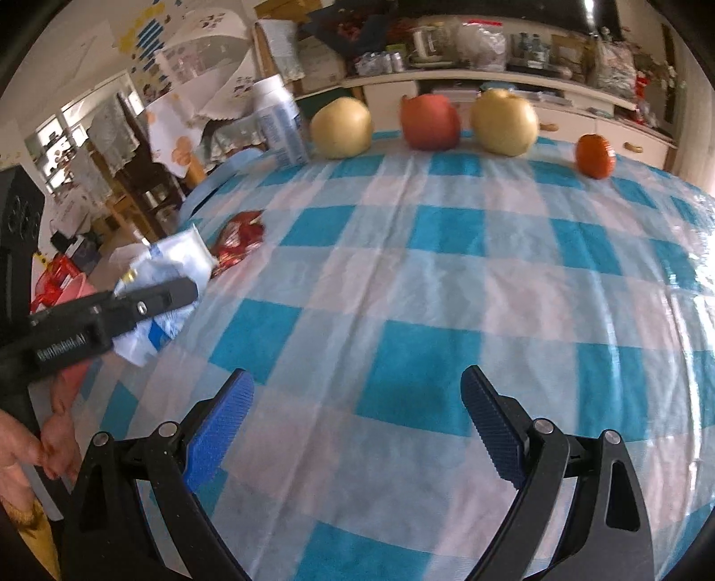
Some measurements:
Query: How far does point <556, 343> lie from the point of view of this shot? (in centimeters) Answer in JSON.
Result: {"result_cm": 11.9}
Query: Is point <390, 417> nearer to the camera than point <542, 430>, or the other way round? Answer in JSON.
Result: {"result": "point <542, 430>"}
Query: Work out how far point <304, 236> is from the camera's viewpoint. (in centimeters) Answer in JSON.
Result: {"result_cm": 22.5}
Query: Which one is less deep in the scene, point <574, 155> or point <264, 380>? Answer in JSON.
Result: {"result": "point <264, 380>"}
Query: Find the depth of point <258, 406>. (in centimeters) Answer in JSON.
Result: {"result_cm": 13.7}
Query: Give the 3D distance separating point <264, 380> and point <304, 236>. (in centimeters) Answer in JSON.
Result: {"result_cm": 12.5}
